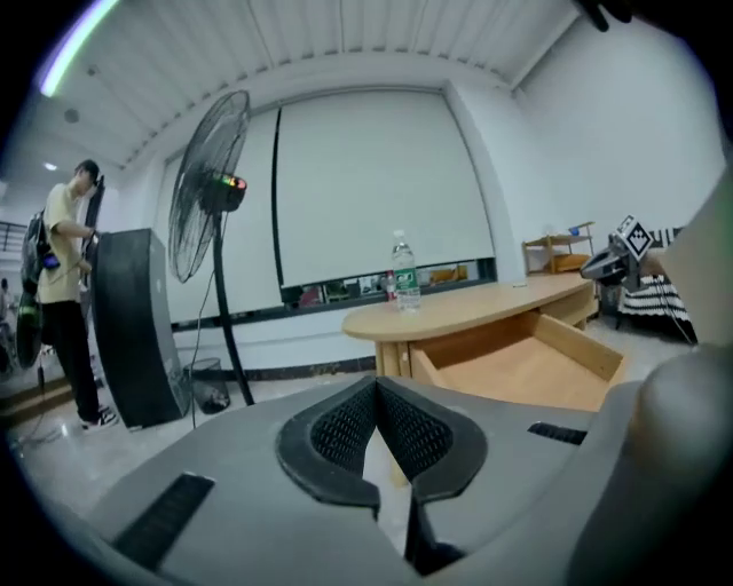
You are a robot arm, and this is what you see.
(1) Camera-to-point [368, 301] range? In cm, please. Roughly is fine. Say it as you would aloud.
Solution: One hundred twenty-eight centimetres
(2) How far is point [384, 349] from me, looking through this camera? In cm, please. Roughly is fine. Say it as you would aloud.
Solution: Thirty-five centimetres
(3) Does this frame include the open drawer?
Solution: Yes
